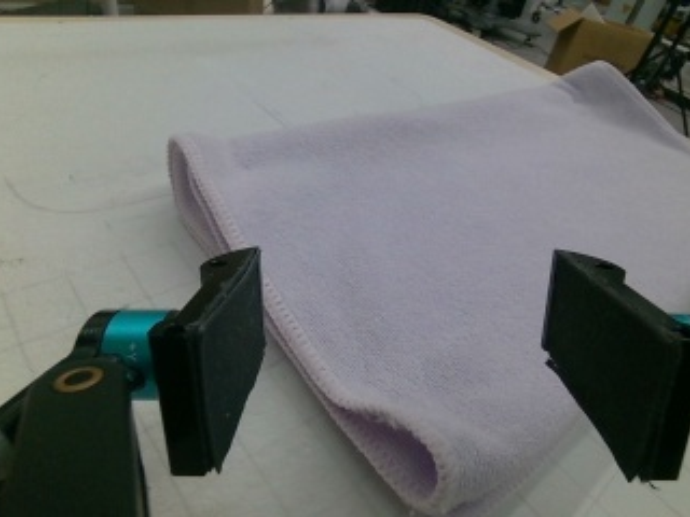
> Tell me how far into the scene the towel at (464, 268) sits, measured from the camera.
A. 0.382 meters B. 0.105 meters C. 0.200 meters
C
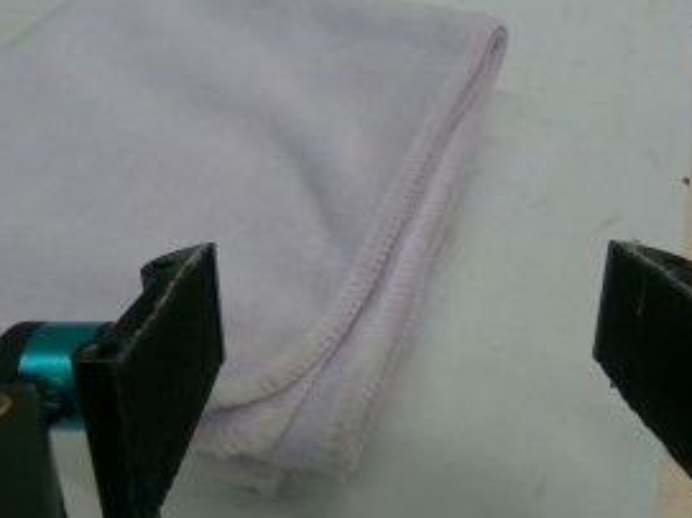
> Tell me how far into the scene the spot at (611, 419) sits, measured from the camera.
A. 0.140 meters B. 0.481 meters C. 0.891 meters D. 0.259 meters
A
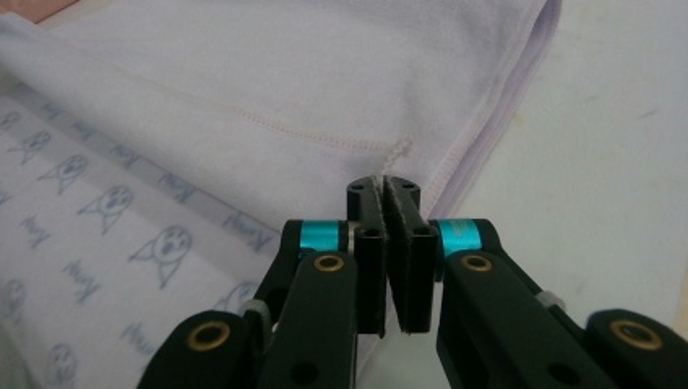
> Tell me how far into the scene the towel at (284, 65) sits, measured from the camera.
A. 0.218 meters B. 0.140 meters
A
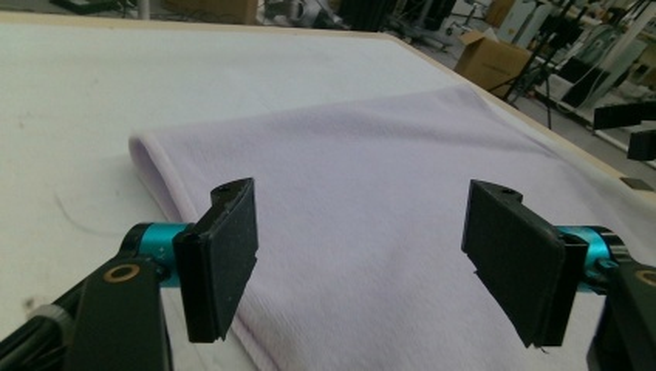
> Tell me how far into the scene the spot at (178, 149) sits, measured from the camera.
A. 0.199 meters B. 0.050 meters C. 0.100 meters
A
